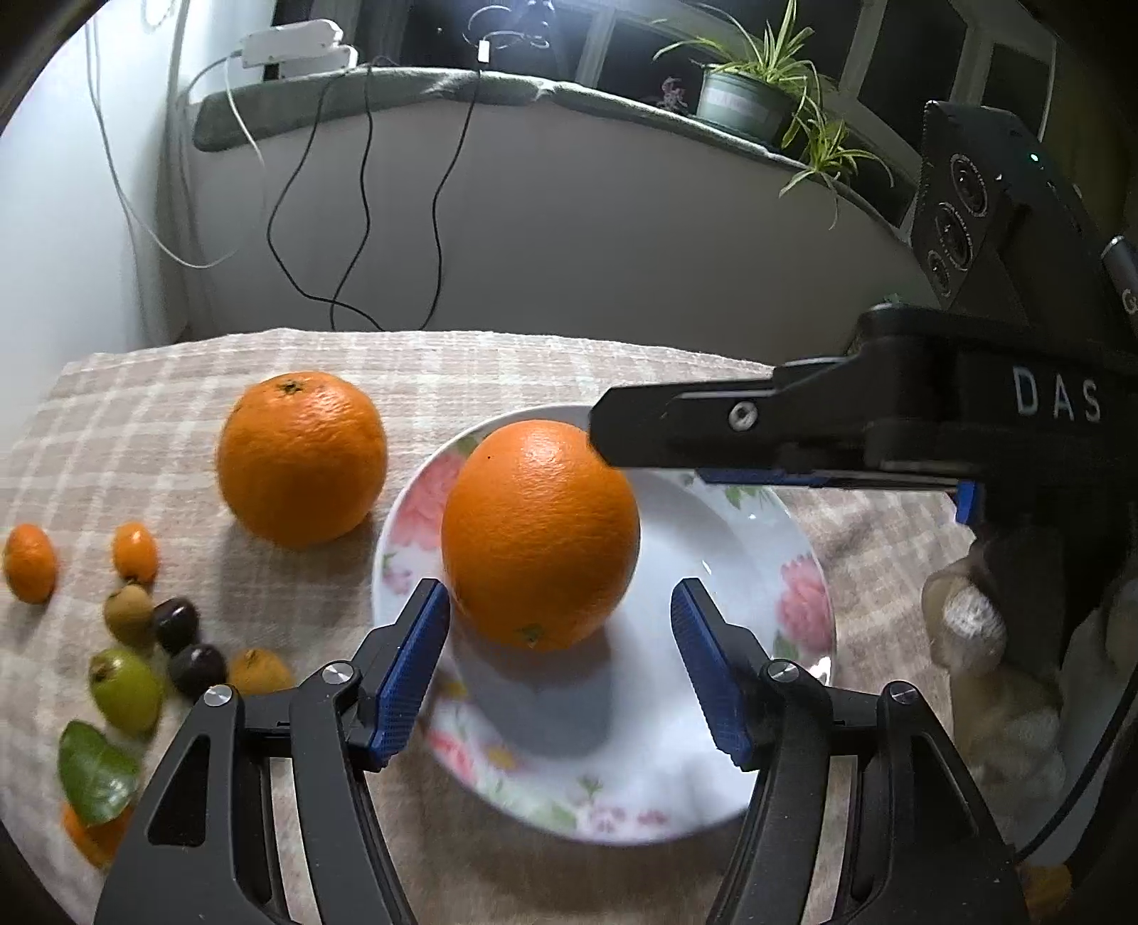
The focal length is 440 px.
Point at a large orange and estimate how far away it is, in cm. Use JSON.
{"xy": [539, 521], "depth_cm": 11.6}
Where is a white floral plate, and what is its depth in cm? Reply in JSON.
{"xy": [590, 740], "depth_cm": 12.7}
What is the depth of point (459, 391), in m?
0.25
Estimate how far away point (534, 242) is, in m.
0.51
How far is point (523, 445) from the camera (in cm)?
12.9
